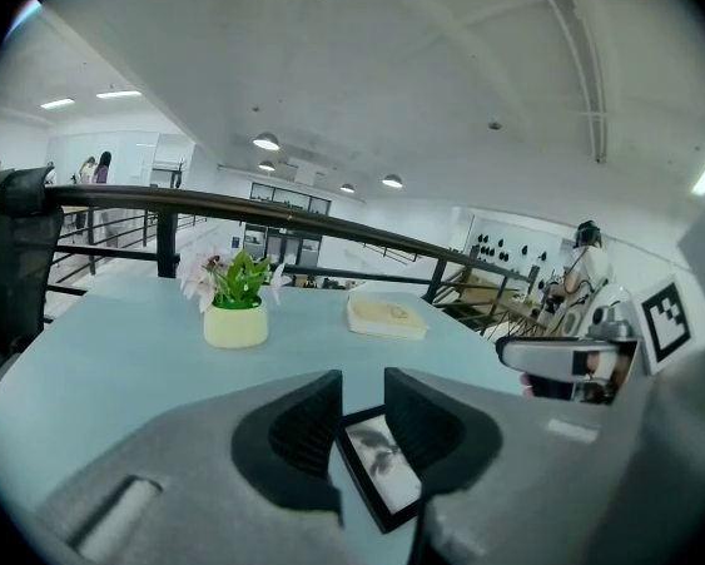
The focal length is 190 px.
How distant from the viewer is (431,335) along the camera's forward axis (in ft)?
1.774

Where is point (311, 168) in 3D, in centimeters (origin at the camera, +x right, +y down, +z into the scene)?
(-129.3, -345.9, 518.0)

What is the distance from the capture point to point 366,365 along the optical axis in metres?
0.359

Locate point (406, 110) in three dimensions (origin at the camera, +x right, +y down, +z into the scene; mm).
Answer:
(881, -2962, 2477)

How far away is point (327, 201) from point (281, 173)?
179.3 centimetres

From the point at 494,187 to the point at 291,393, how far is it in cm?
476.9

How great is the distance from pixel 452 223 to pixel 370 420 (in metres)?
5.614

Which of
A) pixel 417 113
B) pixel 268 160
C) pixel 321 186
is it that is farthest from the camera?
pixel 321 186

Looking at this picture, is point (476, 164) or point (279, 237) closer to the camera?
point (476, 164)

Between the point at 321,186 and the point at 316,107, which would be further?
the point at 321,186

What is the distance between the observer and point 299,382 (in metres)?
0.088

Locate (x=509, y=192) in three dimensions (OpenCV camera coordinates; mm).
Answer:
(3196, -1865, 2921)

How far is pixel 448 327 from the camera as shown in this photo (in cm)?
62.3

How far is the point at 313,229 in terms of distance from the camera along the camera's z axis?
2.327 ft

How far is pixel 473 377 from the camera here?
0.366 m

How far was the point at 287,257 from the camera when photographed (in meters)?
6.693

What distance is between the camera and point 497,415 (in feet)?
0.153

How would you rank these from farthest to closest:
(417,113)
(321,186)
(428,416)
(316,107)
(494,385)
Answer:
(321,186) → (316,107) → (417,113) → (494,385) → (428,416)

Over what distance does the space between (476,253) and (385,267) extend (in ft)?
10.119

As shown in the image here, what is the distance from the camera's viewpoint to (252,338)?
1.054 ft

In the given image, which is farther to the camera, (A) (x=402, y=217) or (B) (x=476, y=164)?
(A) (x=402, y=217)

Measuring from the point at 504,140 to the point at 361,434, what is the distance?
4.071 meters

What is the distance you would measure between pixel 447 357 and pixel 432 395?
0.447 m
